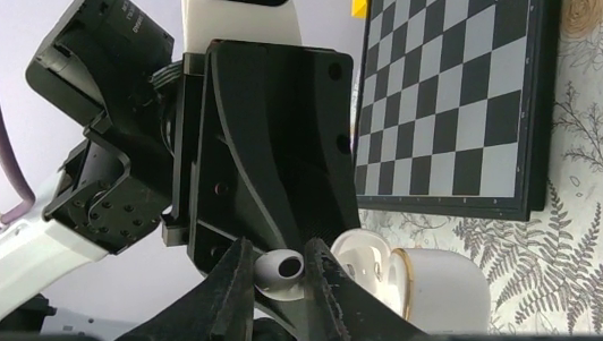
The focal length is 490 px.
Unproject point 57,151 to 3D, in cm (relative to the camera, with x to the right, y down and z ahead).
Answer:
(-35.5, -2.8, 69.7)

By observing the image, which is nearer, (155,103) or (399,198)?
(155,103)

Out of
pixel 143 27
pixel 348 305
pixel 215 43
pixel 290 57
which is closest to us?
pixel 348 305

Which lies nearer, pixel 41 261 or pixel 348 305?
pixel 348 305

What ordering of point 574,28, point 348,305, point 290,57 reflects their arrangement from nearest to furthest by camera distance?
1. point 348,305
2. point 290,57
3. point 574,28

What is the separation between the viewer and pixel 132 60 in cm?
26.3

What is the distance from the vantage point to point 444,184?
40.3 centimetres

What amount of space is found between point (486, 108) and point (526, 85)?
0.040 metres

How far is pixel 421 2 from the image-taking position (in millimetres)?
485

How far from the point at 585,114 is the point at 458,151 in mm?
103

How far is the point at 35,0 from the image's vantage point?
0.628 m

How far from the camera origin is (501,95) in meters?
0.347

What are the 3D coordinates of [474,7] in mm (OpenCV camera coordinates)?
(135, -128, 393)

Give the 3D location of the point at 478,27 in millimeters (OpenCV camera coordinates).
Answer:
(136, -109, 385)

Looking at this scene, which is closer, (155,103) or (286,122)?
(286,122)

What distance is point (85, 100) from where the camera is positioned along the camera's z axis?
10.60 inches

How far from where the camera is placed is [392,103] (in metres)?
0.516

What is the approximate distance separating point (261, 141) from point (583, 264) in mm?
211

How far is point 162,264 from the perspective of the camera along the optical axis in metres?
0.810

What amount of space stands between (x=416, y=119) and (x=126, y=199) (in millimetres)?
279

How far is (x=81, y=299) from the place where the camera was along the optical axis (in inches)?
31.52

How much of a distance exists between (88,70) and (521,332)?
312 mm

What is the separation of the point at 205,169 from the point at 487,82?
24.3 centimetres
